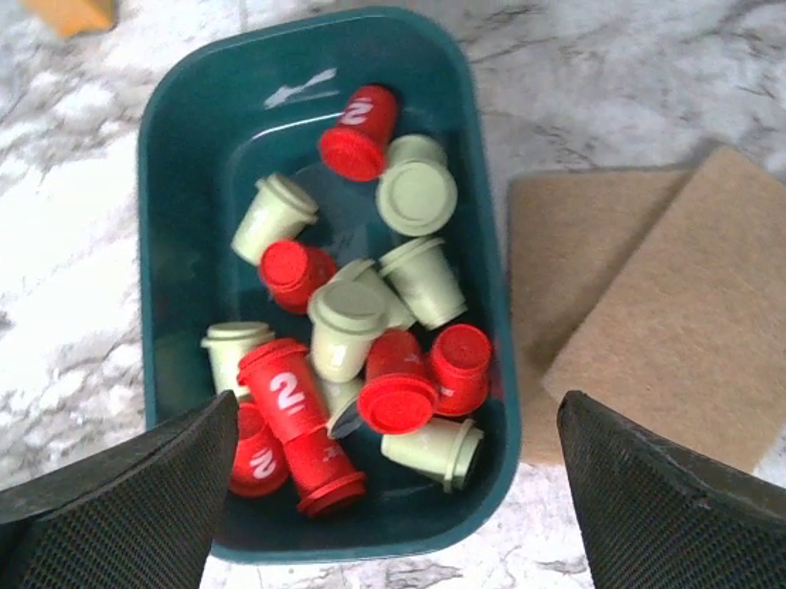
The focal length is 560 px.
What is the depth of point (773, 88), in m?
0.283
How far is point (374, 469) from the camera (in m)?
0.289
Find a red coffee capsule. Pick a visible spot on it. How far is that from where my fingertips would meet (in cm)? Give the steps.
Where the fingertips would meet: pixel (385, 410), depth ~ 14.9 cm
Red coffee capsule: pixel (398, 397), depth ~ 24.2 cm
Forward = object depth - fingertip depth = 24.2 - 14.9 = 9.3 cm
Right of the fingertips ~ 0.2 cm
Down from the fingertips ~ 0.6 cm
Distance = sqrt(forward**2 + right**2 + down**2) = sqrt(9.3**2 + 0.2**2 + 0.6**2) = 9.3 cm
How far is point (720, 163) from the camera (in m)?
0.265
